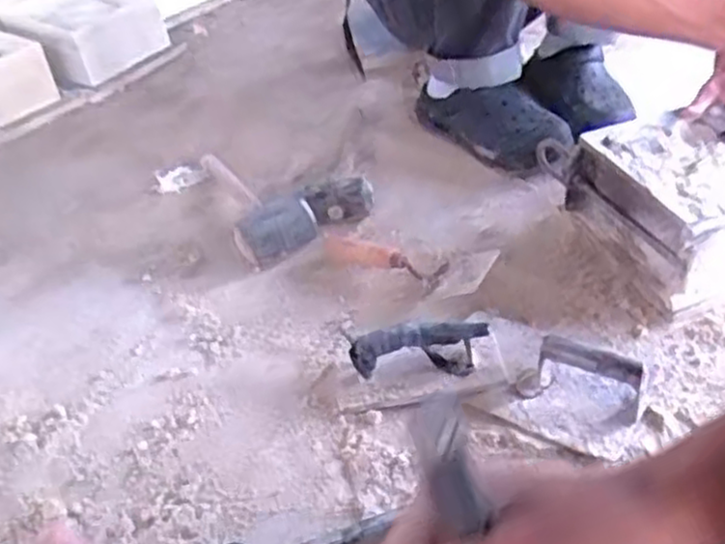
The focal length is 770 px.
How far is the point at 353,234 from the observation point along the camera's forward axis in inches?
40.88

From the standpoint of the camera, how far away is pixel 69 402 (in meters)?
0.852

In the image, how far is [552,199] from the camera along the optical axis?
3.378 ft

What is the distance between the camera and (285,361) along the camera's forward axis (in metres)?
0.877

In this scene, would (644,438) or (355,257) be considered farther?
(355,257)

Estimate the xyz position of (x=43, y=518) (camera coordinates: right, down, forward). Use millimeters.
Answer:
(-294, 231, 742)

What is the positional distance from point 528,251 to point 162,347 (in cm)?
46.0

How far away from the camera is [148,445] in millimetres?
795

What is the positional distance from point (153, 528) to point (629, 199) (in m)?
0.608

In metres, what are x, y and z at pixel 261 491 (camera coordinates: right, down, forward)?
(-0.096, 0.209, 0.734)

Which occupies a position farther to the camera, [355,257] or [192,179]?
[192,179]

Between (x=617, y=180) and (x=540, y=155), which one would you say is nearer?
(x=617, y=180)

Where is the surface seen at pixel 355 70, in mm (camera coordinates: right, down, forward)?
(-7, -340, 1352)

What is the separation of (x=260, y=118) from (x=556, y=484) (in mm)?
1142

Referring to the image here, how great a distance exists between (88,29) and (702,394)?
1.102m

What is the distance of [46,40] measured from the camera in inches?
53.06

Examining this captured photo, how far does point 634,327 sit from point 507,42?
44.1 cm

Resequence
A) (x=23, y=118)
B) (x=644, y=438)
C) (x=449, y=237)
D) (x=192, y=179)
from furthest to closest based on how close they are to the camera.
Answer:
1. (x=23, y=118)
2. (x=192, y=179)
3. (x=449, y=237)
4. (x=644, y=438)

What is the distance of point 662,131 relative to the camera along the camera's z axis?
0.948 meters

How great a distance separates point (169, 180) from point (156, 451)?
479 millimetres

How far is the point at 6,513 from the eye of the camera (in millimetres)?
746

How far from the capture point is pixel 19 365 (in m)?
0.900

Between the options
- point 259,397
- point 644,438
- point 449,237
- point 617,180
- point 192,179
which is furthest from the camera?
point 192,179
